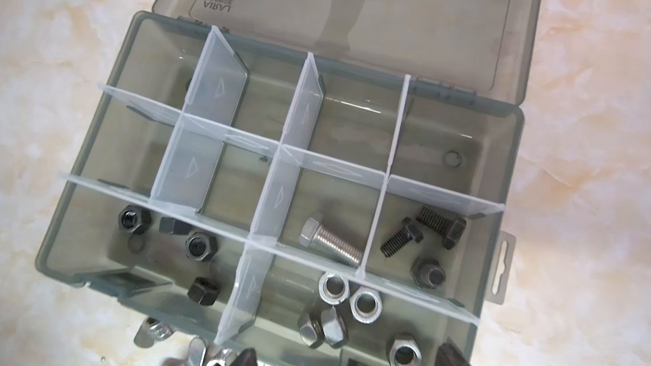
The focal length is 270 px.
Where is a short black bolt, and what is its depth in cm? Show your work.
Location: (409, 233)
Edges: (385, 256), (416, 225)
Apparent span = √((416 - 385)² + (256 - 225)²) = 44 px
True span ≈ 3.3 cm
Distance from the camera = focal length × true span / apparent span = 270 × 3.3 / 44 = 20.2 cm
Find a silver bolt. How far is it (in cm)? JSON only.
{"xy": [318, 239], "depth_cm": 20.7}
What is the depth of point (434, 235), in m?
0.216
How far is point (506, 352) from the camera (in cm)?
20.5
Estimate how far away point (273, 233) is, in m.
0.211
